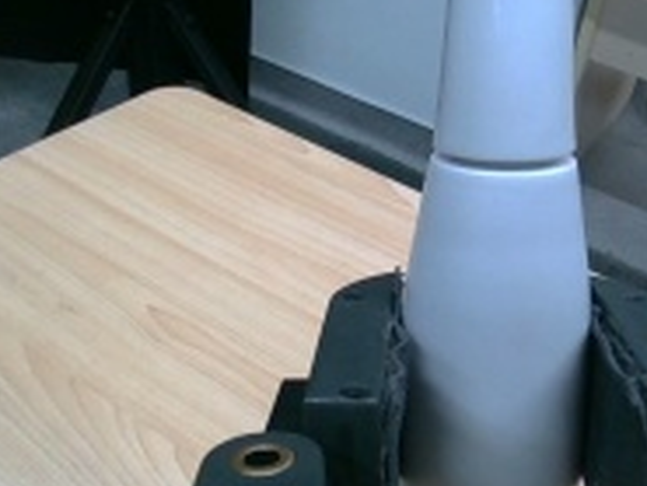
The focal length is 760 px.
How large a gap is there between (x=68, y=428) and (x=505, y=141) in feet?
0.986

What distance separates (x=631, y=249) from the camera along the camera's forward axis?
1343 millimetres

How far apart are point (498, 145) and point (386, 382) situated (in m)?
0.028

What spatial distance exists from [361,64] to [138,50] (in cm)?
41.4

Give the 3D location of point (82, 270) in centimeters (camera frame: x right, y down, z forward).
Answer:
(-12.3, 1.5, 41.3)

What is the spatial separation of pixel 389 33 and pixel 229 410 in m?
1.200

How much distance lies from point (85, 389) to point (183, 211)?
0.445ft

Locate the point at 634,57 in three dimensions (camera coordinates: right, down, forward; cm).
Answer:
(51.2, -30.6, 121.3)

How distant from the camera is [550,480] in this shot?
8.9cm

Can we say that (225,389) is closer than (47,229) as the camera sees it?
Yes

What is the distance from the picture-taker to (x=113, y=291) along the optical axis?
15.88 inches

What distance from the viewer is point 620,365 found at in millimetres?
80

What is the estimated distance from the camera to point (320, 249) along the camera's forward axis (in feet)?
1.428

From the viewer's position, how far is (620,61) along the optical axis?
1.233m

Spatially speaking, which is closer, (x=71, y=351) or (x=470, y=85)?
(x=470, y=85)

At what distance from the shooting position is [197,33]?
1367 mm

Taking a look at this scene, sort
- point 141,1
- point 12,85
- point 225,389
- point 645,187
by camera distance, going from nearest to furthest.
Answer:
point 225,389
point 141,1
point 645,187
point 12,85

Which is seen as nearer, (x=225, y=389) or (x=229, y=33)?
(x=225, y=389)

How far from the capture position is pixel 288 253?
432 millimetres

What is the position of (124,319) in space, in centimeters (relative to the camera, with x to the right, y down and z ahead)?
(-9.6, 3.8, 38.8)

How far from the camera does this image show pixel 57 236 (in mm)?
435

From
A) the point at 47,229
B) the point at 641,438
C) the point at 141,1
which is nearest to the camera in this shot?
the point at 641,438

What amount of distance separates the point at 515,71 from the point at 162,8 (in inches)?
52.64
